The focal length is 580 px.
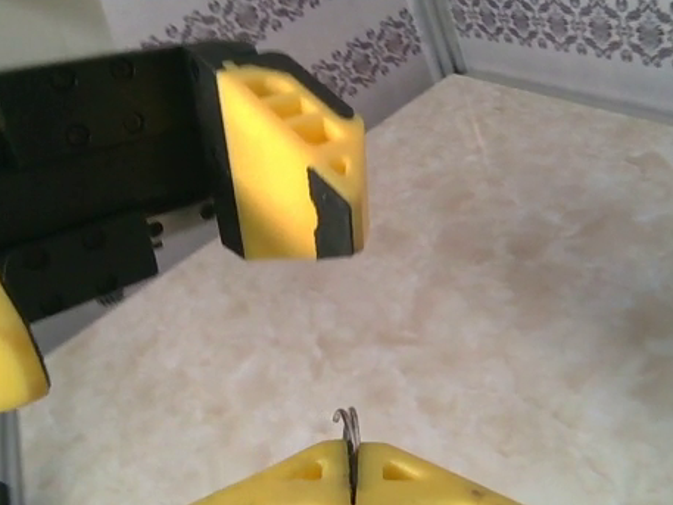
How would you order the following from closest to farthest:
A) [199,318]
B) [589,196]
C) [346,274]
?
[589,196] → [346,274] → [199,318]

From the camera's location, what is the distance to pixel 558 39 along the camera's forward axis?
669 mm

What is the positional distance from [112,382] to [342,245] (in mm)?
557

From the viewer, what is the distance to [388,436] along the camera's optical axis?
0.433 m

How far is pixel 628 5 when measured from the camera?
0.564m

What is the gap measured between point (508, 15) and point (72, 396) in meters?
0.681

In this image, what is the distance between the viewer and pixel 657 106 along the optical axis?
1.978 ft

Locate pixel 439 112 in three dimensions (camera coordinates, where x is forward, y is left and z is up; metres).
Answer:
(0.763, -0.136, 0.185)

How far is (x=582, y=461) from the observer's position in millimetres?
359

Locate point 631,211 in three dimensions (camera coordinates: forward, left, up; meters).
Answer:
(0.497, -0.257, 0.036)

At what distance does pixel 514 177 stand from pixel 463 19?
1.041 feet

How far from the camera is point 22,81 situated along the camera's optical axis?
145mm

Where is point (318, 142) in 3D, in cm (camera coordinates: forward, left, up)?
(14.8, 0.4, 2.8)

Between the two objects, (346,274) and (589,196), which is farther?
(346,274)

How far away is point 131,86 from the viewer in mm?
162

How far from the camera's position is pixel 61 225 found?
6.46 inches

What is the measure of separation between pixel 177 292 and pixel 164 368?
12.4cm

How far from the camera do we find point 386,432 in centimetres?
43.5

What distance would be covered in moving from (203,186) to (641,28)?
552 millimetres

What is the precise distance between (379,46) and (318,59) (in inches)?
3.80

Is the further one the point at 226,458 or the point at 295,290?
the point at 295,290

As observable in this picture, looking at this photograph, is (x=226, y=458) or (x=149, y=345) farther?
(x=149, y=345)

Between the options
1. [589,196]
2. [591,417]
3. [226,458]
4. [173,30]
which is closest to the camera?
[591,417]
